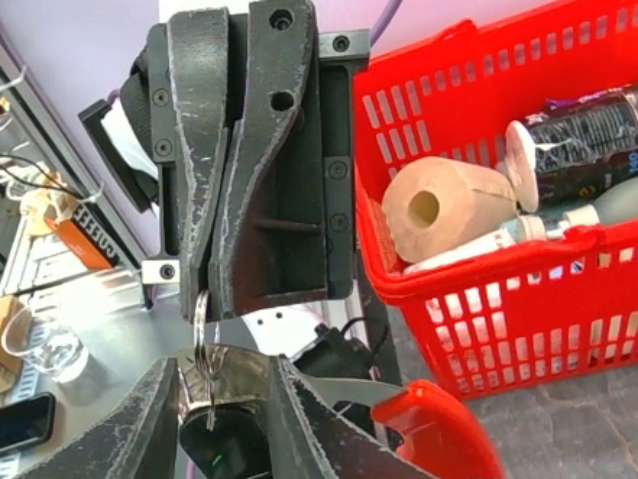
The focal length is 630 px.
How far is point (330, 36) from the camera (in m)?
0.218
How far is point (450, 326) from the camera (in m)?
0.515
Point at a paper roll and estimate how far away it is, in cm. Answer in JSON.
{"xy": [447, 200], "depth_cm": 64.6}
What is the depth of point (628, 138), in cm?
58.1
